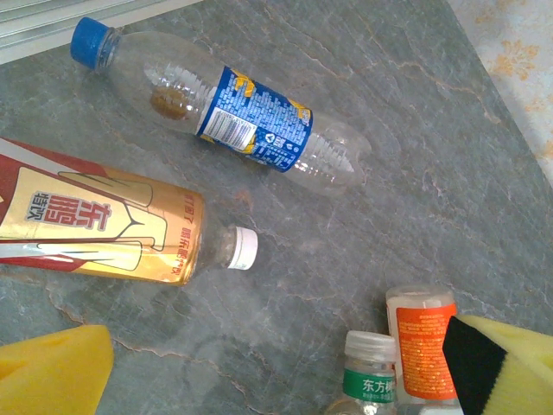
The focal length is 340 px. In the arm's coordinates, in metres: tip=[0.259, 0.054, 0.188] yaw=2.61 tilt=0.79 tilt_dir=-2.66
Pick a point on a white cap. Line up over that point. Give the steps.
White cap: pixel (246, 238)
Where the gripper would land: (165, 299)
Gap right in the picture ≈ 0.045 m
Gap up in the picture ≈ 0.042 m
Picture right, in the arm's axes = (cos(yaw), sin(yaw)) = (cos(2.61), sin(2.61)) = (-0.862, 0.507)
Picture up, in the arm's axes = (-sin(yaw), cos(yaw)) = (-0.507, -0.862)
Move = gap right × picture right + gap up × picture up = 0.045 × (-0.862, 0.507) + 0.042 × (-0.507, -0.862) = (-0.060, -0.013) m
Target = tip + move = (0.259, 0.054) + (-0.060, -0.013) = (0.199, 0.041) m
Distance to move = √((-0.060)² + (-0.013)²) = 0.061 m
Lined up before moving (within 0.02 m)? 0.061 ≥ 0.02, so no
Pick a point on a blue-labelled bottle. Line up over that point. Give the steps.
Blue-labelled bottle: pixel (177, 86)
Where the gripper would land: (165, 299)
Gap right in the picture ≈ -0.008 m (as if seen from straight overhead; perspective puts the point's pixel right of the landing spot)
Gap up in the picture ≈ 0.145 m
Picture right, in the arm's axes = (cos(yaw), sin(yaw)) = (cos(2.61), sin(2.61)) = (-0.862, 0.507)
Picture up, in the arm's axes = (-sin(yaw), cos(yaw)) = (-0.507, -0.862)
Move = gap right × picture right + gap up × picture up = -0.008 × (-0.862, 0.507) + 0.145 × (-0.507, -0.862) = (-0.067, -0.129) m
Target = tip + move = (0.259, 0.054) + (-0.067, -0.129) = (0.192, -0.075) m
Distance to move = √((-0.067)² + (-0.129)²) = 0.145 m
Lined up before moving (within 0.02 m)? 0.145 ≥ 0.02, so no
